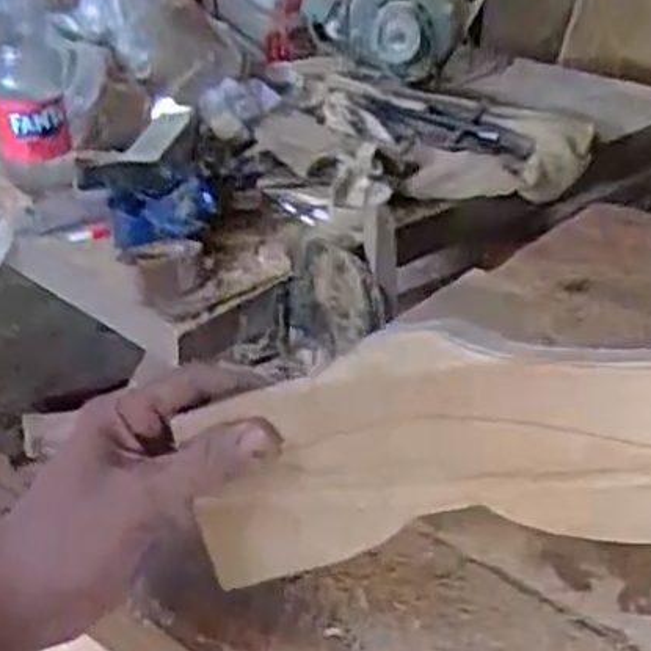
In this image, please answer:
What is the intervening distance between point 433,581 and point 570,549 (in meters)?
0.069

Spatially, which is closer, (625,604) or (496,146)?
(625,604)

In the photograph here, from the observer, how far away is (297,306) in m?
1.031

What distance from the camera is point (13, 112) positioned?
1162 mm

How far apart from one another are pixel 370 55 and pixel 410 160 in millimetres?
422

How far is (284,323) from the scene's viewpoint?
1.048 meters

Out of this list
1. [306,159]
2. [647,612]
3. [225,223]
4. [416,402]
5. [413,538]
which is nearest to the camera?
[416,402]

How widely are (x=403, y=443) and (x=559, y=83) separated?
1139 millimetres

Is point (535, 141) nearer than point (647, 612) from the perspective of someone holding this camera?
No

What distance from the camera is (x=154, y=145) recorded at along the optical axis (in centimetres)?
134.9

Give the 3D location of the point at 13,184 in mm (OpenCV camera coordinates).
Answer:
(-368, -166, 1228)

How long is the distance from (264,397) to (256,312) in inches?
24.02

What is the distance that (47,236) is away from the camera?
1106mm

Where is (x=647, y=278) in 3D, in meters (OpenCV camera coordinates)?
(0.225, -0.033, 0.703)

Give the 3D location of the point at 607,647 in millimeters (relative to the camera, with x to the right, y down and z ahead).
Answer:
(127, 145, 445)

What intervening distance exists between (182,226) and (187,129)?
1.058 ft

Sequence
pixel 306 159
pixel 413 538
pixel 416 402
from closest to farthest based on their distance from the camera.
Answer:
pixel 416 402, pixel 413 538, pixel 306 159

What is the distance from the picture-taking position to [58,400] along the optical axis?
1.493 m

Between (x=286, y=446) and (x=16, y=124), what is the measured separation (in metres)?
0.850

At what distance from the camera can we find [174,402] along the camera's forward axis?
0.474 meters

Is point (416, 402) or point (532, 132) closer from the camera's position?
point (416, 402)

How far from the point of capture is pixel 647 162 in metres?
1.337

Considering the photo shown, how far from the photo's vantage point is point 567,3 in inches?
56.22
